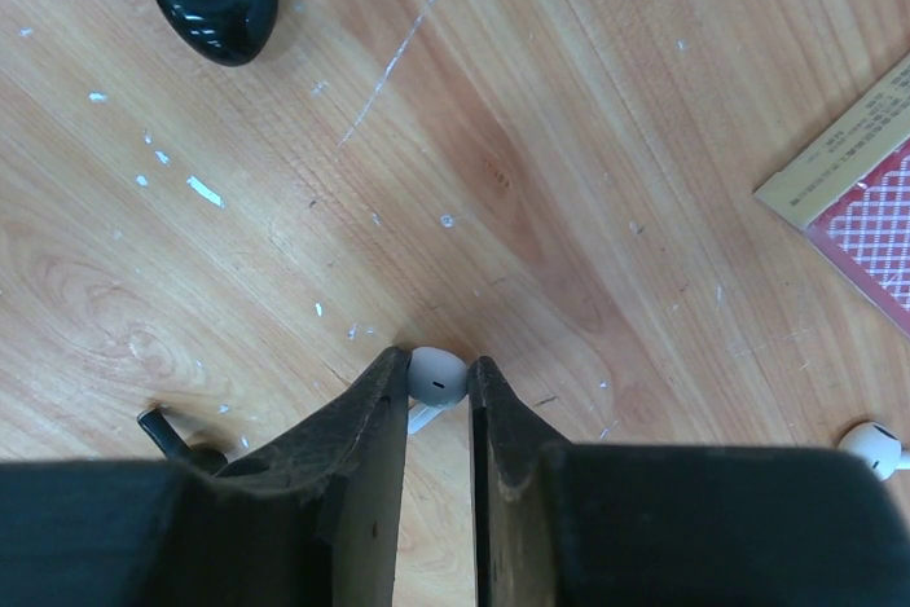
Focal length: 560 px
distance from fingertips to the white stemmed earbud @ (867, 441)? I need it in mm.
Answer:
137mm
